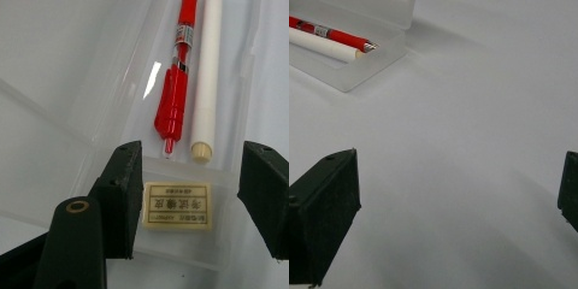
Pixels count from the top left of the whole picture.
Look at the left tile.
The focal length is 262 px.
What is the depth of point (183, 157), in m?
0.15
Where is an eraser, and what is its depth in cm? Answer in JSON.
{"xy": [177, 205], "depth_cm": 12.4}
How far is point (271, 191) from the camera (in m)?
0.08
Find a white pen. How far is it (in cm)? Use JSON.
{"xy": [206, 79], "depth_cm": 15.6}
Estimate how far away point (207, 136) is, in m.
0.14
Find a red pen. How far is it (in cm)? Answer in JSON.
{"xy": [176, 90], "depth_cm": 15.5}
